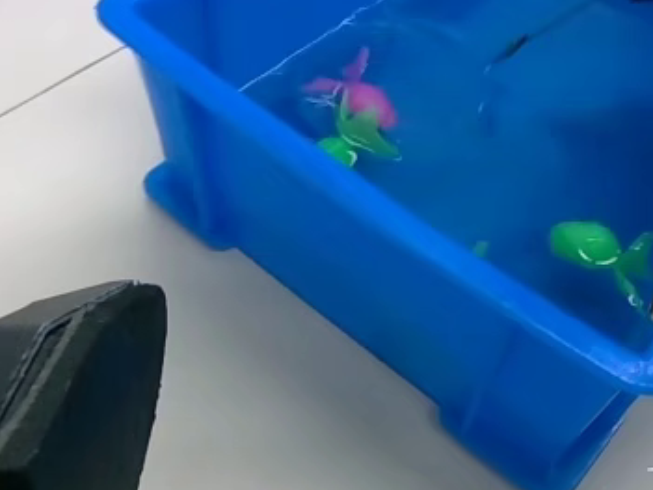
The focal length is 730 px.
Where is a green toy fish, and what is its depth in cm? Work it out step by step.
Location: (588, 245)
Edges: (557, 255), (650, 273)
Size in pixels = √((650 - 557)² + (273 - 255)²) = 95 px
Physical size ≈ 3.3 cm
Depth = focal length · physical size / size in pixels = 730 · 3.3 / 95 = 25.4 cm
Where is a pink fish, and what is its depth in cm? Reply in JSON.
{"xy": [365, 95], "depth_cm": 28.8}
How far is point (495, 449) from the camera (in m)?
0.228
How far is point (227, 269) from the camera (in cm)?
26.6
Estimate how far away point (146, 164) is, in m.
0.287
